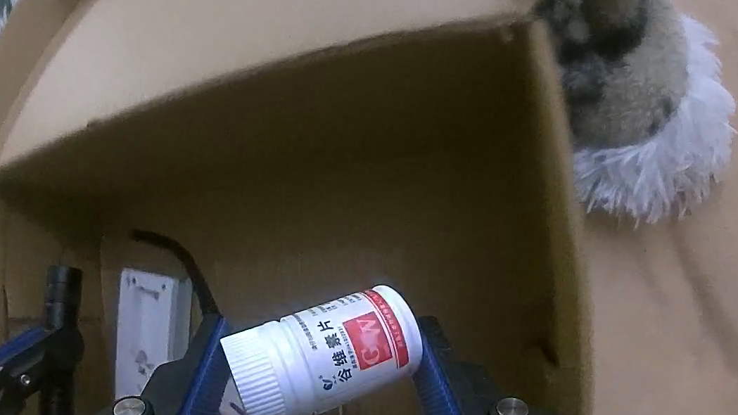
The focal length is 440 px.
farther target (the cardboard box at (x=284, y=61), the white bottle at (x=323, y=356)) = cardboard box
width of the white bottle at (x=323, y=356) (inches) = 1.0
